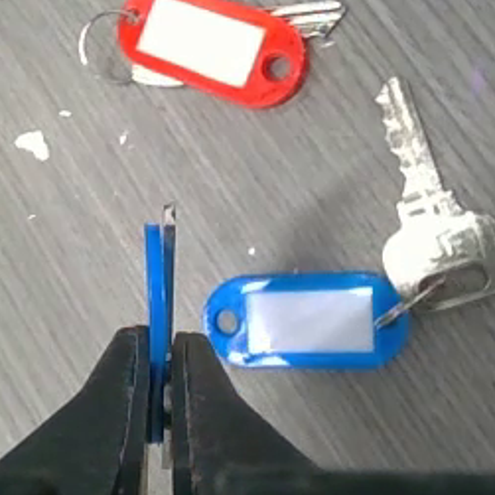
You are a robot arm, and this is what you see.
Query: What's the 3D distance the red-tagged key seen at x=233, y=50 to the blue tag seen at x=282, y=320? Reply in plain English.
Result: The distance of the red-tagged key seen at x=233, y=50 from the blue tag seen at x=282, y=320 is about 6.4 cm.
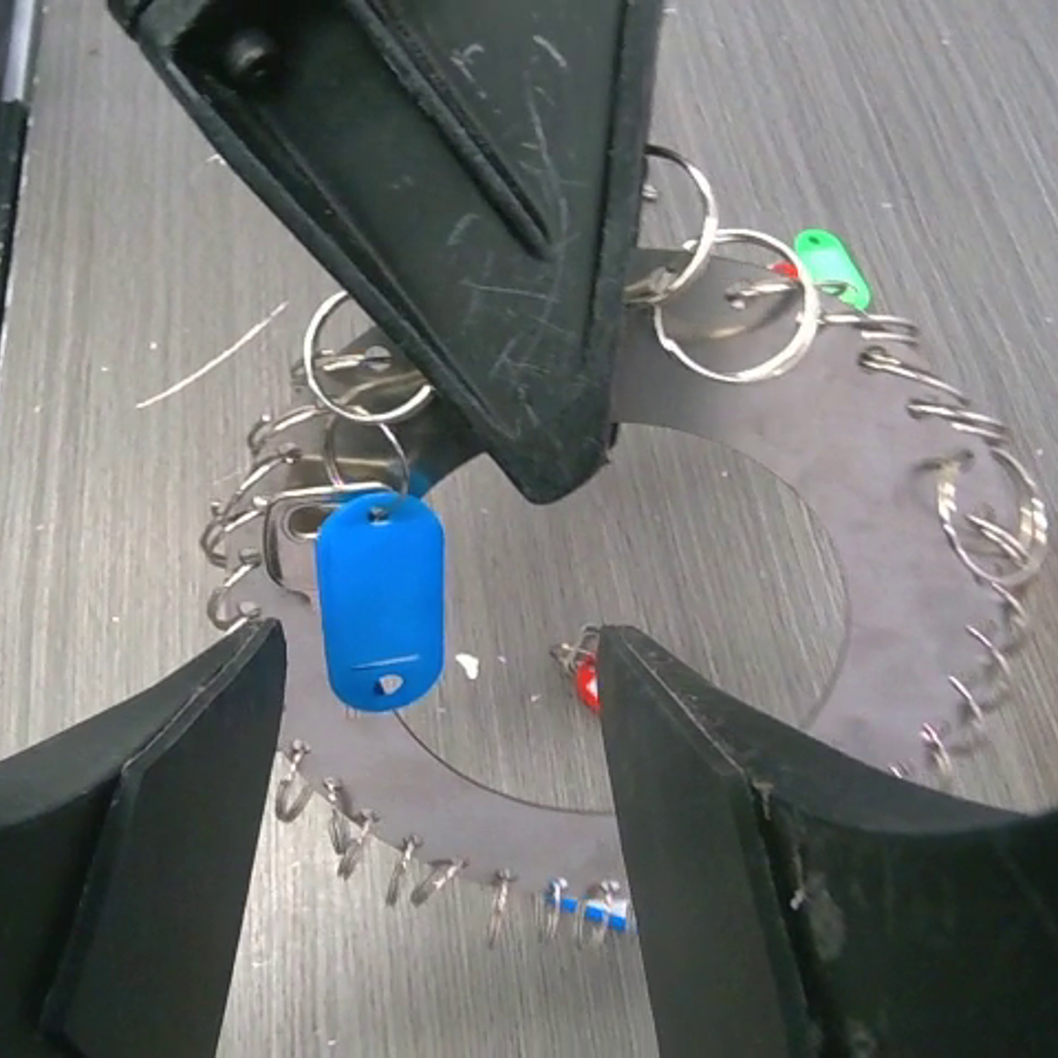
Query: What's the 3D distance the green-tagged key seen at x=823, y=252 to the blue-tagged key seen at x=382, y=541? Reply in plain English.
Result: The distance of the green-tagged key seen at x=823, y=252 from the blue-tagged key seen at x=382, y=541 is about 33.9 cm.
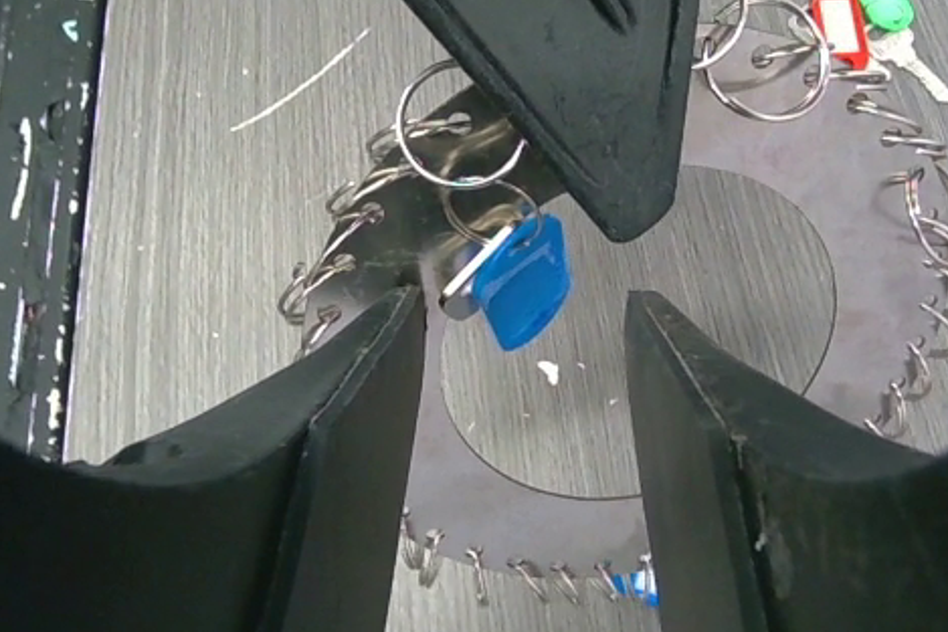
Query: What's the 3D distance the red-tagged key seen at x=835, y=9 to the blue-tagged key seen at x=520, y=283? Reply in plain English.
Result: The distance of the red-tagged key seen at x=835, y=9 from the blue-tagged key seen at x=520, y=283 is about 29.7 cm.
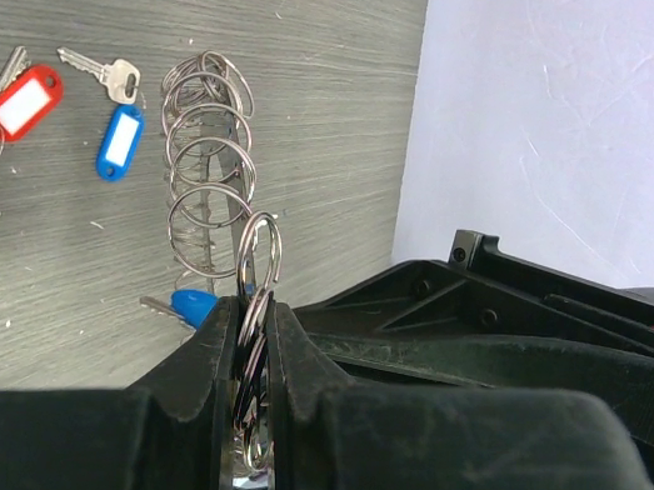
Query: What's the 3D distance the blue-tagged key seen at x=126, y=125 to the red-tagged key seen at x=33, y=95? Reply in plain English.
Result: The distance of the blue-tagged key seen at x=126, y=125 from the red-tagged key seen at x=33, y=95 is about 5.9 cm.
